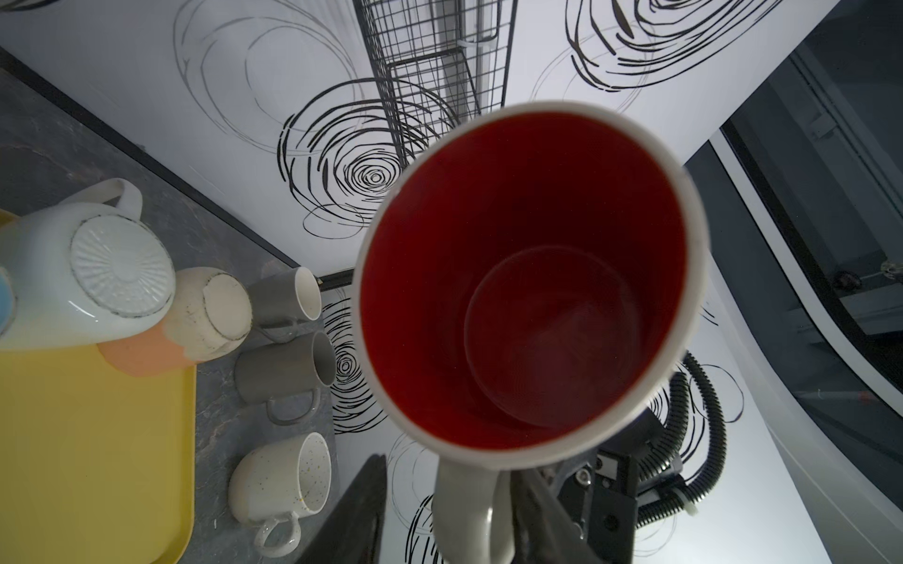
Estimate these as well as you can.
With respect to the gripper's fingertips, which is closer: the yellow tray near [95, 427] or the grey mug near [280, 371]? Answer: The yellow tray.
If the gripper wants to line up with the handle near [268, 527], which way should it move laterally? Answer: Left.
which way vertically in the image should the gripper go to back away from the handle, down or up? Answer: Up.
